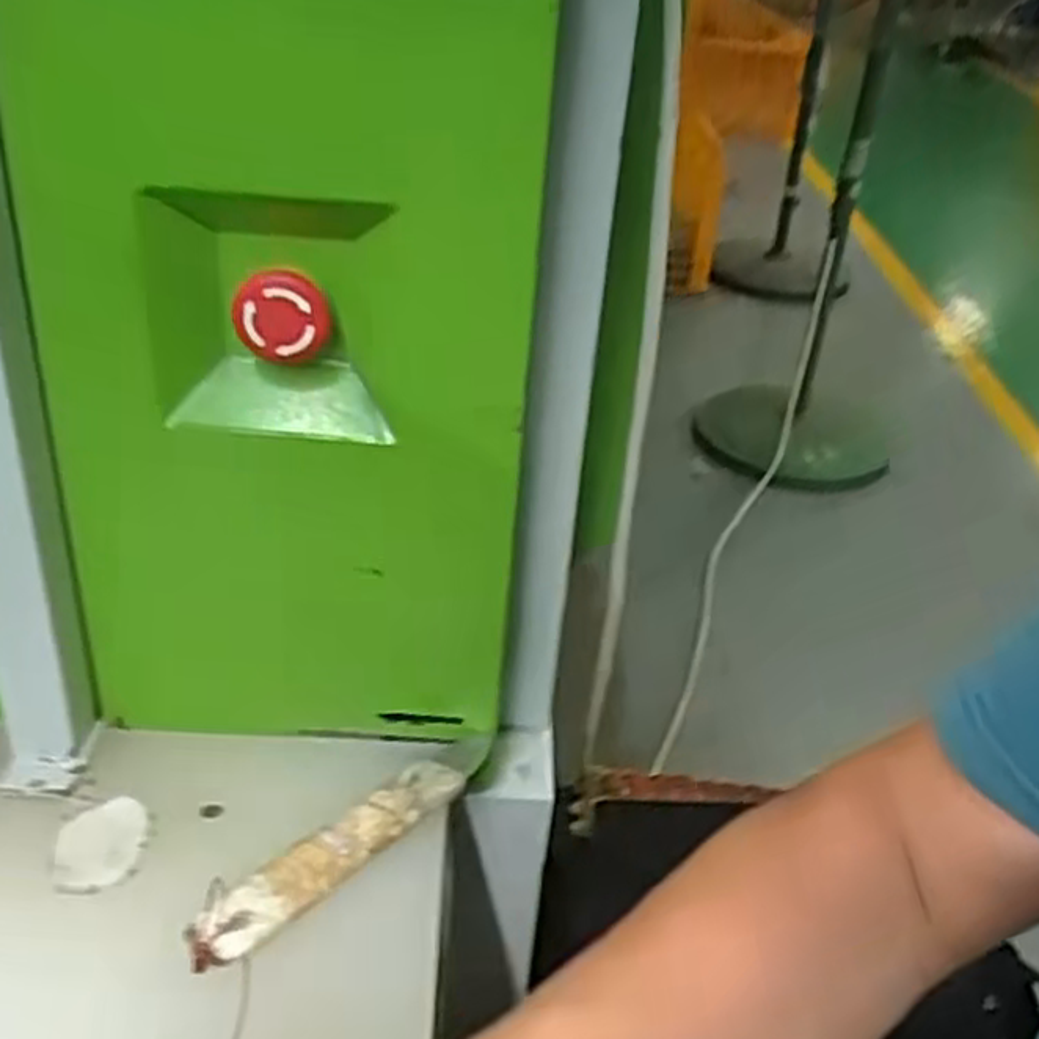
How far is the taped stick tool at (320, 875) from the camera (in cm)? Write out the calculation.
Opposite edges: (190, 959), (446, 764)
Real size parallel to the image plane ≈ 14.0 cm
Size in the image = sqrt((446 - 190)^2 + (959 - 764)^2) = 322 px
Focal length ≈ 1110 px
Depth = focal length * real size / size in the image = 1110 * 14.0 / 322 = 48.3 cm
